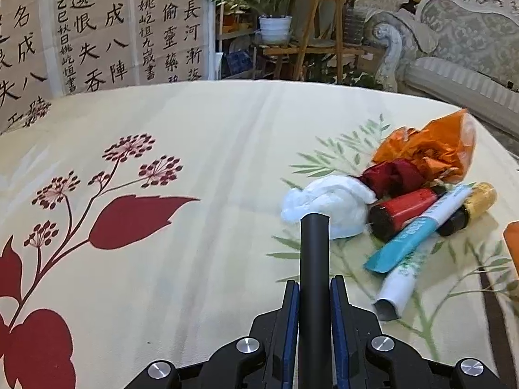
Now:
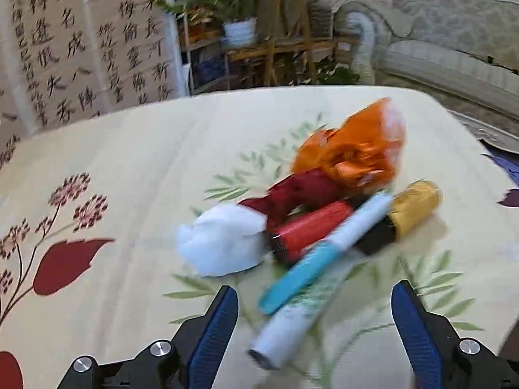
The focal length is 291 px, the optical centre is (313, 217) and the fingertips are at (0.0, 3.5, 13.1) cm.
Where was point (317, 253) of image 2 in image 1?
[419, 226]
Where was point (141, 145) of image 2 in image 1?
[208, 116]
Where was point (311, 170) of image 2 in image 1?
[396, 160]
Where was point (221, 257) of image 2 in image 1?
[342, 221]
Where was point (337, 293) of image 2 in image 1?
[427, 263]
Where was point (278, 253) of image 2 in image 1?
[377, 225]
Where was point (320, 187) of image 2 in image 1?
[412, 174]
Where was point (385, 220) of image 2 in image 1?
[462, 208]
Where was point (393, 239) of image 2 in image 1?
[463, 226]
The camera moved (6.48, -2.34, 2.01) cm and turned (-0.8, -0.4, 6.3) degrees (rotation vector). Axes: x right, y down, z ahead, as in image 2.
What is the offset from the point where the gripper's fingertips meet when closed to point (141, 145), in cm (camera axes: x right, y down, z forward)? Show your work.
Match in image 1: (208, 116)
Lens distortion: too large to triangulate
Depth by eye ≈ 27.4 cm
Right of the camera ≈ -19.2 cm
Down from the camera ≈ -8.0 cm
Offset = (right, down, depth) - fingertips = (-19.2, -8.0, 27.4) - (0.0, 3.5, 13.1) = (-19.2, -11.5, 14.3) cm
Between the fingers? no
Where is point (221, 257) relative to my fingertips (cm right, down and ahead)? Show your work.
Match in image 1: (342, 221)
Lens distortion: small
With the camera's turn undone = (342, 221) rotated by (0.8, 0.4, -6.3) degrees = (344, 214)
Parallax in x = 344 - 221 = 123 px
Pixels from centre = 344 - 313 = 31 px
Depth = (focal length × move right - pixels from centre × move ahead) / parallax = (291 × 6.48 - 31 × 2.01) / 123 = (1885.68 - 62.31) / 123 = 1823.37 / 123 = 14.8 cm
Right of the camera ≈ -4.9 cm
Down from the camera ≈ 2.2 cm
Offset = (right, down, depth) - fingertips = (-4.9, 2.2, 14.8) - (0.0, 3.5, 13.1) = (-4.9, -1.3, 1.7) cm
Between the fingers? no
